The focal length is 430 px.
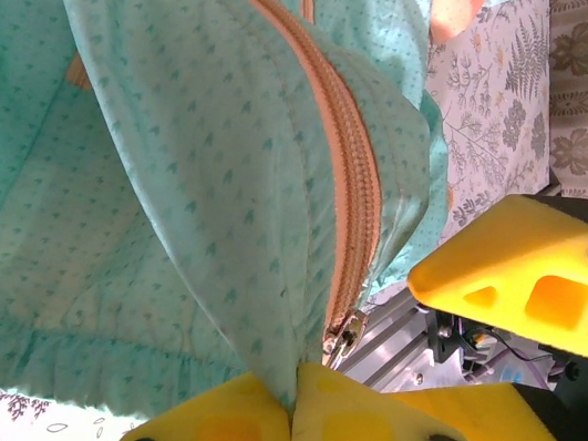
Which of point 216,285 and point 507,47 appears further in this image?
point 507,47

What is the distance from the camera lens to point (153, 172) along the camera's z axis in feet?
0.344

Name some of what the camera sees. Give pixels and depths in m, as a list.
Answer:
- mint hem fabric [204, 240]: 0.094 m
- peach zipper [353, 185]: 0.109 m

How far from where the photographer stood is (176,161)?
103mm

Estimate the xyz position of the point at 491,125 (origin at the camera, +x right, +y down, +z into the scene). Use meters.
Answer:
(0.210, -0.101, 0.465)

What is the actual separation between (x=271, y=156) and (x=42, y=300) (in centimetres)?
13.4

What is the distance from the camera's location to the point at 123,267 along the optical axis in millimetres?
191

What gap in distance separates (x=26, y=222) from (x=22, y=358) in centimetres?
5.4

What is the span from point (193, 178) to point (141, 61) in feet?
0.142

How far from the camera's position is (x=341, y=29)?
0.269 meters

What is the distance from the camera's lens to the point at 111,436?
196 mm

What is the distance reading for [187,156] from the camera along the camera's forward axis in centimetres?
10.2

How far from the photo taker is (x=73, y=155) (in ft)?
0.566

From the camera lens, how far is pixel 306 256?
9.4 cm

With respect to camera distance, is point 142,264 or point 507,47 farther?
point 507,47

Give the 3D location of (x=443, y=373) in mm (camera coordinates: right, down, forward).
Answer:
(150, 154, 431)

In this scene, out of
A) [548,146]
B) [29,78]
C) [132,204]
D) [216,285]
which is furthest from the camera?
[548,146]

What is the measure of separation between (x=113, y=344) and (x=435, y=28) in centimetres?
32.5
